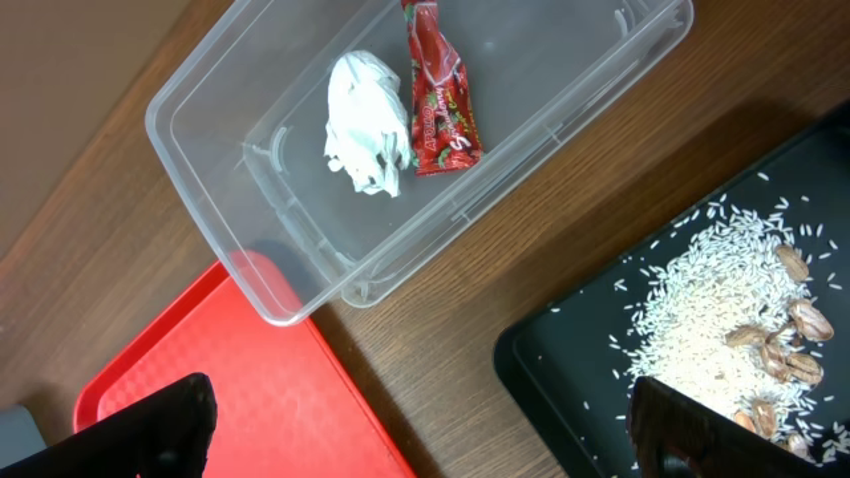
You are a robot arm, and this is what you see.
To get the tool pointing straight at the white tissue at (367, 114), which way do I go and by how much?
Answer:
Left 1.6 in, then up 0.8 in.
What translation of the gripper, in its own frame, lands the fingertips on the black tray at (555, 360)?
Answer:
Right 3.7 in, then down 5.3 in, then forward 6.7 in.
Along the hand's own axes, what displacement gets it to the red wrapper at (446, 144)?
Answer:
Right 0.7 in, then up 0.1 in, then forward 9.4 in.
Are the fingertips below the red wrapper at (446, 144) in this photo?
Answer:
Yes.
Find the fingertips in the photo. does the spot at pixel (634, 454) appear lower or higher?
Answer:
Lower.
